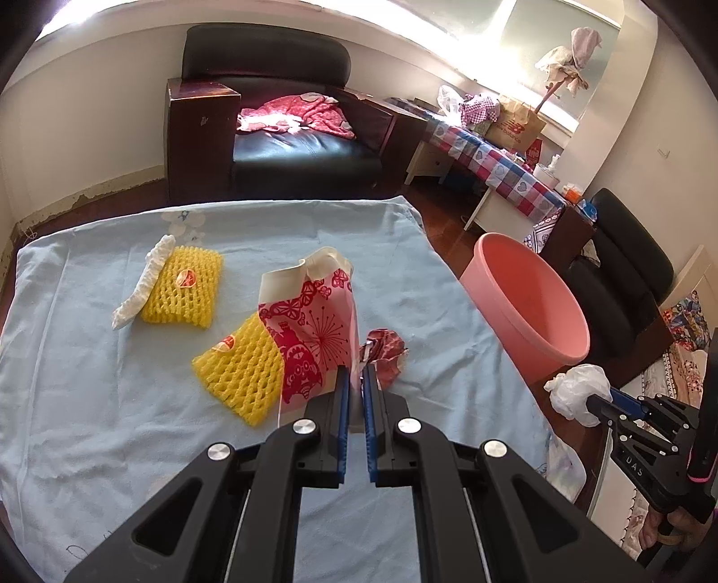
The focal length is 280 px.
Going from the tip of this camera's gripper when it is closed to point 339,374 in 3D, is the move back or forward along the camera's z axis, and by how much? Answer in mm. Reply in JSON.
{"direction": "back", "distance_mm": 25}

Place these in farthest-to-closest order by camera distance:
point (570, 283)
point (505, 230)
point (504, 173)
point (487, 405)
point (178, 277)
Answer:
1. point (505, 230)
2. point (504, 173)
3. point (570, 283)
4. point (487, 405)
5. point (178, 277)

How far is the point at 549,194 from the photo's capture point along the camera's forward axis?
3.390ft

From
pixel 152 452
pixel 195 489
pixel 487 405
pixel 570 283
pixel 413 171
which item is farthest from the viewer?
pixel 413 171

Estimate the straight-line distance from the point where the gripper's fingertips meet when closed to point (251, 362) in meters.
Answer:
0.083

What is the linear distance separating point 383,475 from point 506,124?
6.383 ft

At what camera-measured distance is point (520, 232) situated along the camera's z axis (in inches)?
50.17

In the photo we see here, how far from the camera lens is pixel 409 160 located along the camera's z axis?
1001mm

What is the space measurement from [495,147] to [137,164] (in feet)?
6.426

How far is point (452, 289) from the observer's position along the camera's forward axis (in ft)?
0.975

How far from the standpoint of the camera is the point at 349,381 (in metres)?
0.105

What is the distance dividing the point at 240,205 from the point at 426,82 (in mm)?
2002

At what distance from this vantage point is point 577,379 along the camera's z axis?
19.1 centimetres

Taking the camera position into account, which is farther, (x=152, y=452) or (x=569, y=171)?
(x=569, y=171)

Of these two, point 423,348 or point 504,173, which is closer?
point 423,348

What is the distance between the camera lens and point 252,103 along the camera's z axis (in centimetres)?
83.1

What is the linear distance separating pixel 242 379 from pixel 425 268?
233 millimetres

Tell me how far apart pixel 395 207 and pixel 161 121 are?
1.268 metres

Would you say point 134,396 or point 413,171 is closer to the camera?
point 134,396

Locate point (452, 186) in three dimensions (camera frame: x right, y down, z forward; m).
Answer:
(0.755, -0.930, 1.944)

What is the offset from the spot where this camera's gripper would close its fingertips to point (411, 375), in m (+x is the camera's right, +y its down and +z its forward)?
(0.046, 0.024, 0.091)

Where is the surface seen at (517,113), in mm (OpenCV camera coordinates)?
(1009, -1202, 1203)

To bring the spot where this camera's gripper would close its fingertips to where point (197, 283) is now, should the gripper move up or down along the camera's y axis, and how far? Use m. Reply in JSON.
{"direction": "up", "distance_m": 0.052}

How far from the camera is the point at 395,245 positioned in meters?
0.330

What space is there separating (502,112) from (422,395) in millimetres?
1894

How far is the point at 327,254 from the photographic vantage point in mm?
121

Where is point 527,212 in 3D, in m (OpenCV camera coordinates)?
(0.874, -0.472, 1.165)
